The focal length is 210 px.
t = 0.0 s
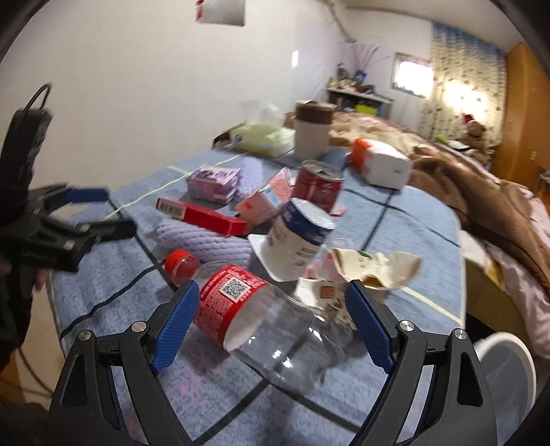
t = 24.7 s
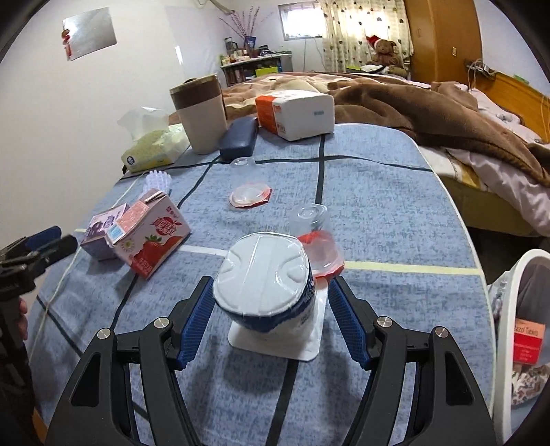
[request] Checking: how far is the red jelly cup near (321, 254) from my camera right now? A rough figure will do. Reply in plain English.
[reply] The distance from the camera to the red jelly cup near (321, 254) comes out to 0.14m.
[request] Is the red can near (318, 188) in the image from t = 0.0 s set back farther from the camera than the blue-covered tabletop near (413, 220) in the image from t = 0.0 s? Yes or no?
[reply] No.
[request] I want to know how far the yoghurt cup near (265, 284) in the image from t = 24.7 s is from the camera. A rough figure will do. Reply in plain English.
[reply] The camera is separated from the yoghurt cup near (265, 284) in the image from t = 24.7 s by 0.09m.
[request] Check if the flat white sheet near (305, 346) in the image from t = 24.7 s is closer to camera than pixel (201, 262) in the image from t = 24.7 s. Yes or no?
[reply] Yes.
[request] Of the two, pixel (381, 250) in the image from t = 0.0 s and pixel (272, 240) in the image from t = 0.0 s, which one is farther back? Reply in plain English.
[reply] Of pixel (381, 250) in the image from t = 0.0 s and pixel (272, 240) in the image from t = 0.0 s, the one farther from the camera is pixel (381, 250) in the image from t = 0.0 s.
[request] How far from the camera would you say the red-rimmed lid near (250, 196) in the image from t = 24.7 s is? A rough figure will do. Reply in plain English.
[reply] The distance from the camera to the red-rimmed lid near (250, 196) in the image from t = 24.7 s comes out to 0.23m.
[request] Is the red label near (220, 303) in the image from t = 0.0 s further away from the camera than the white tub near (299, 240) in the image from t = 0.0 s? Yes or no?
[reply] No.
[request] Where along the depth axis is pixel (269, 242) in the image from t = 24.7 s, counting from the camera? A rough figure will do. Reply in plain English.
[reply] Measured from the camera, pixel (269, 242) in the image from t = 24.7 s is 0.10m away.
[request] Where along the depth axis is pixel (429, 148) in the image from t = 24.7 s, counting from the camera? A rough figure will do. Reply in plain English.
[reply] The distance from the camera to pixel (429, 148) in the image from t = 24.7 s is 0.44m.
